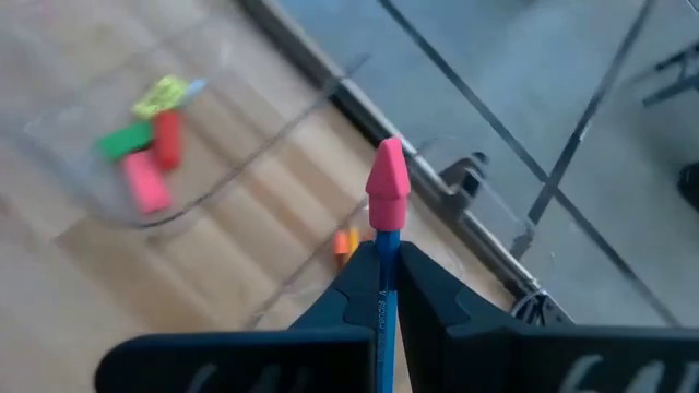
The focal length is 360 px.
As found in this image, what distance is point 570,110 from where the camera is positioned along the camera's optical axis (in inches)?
98.81

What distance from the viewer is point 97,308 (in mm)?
265

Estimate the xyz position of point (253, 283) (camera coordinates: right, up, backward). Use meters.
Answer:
(-0.092, -0.076, -0.318)

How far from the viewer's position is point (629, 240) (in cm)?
224.0

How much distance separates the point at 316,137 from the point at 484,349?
1.189ft

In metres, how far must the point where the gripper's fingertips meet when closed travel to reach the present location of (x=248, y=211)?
0.25

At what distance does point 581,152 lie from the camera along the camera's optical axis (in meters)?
2.33

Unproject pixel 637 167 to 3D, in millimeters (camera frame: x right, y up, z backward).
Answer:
(2025, 222, -2533)

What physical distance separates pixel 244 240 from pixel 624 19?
431.2cm

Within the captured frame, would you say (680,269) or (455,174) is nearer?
(455,174)

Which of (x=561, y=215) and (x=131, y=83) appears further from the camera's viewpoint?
(x=561, y=215)

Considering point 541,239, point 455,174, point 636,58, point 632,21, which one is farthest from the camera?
point 632,21

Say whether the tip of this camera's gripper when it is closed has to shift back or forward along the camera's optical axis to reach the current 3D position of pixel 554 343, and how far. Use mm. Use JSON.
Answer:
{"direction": "back", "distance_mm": 74}

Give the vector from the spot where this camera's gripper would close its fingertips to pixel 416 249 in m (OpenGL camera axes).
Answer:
(0.006, 0.004, 0.010)

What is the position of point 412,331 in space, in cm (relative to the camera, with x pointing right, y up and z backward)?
(1.2, -2.9, -7.8)

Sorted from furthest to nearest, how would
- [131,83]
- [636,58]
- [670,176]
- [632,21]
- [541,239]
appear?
[632,21], [636,58], [670,176], [541,239], [131,83]

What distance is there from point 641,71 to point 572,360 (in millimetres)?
3972

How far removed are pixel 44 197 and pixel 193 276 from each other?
0.417ft

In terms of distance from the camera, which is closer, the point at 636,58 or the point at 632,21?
the point at 636,58

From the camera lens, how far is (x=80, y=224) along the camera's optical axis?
10.88 inches

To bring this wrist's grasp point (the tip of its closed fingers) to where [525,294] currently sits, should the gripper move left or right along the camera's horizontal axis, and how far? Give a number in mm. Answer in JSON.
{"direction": "right", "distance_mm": 201}

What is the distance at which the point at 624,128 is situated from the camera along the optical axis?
103.62 inches

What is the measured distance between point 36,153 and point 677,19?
5011 millimetres

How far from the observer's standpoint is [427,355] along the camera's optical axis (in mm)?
68

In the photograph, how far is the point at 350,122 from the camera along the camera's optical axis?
0.42 metres

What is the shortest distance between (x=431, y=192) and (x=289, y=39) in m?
0.24

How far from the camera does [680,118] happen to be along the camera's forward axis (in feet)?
9.96
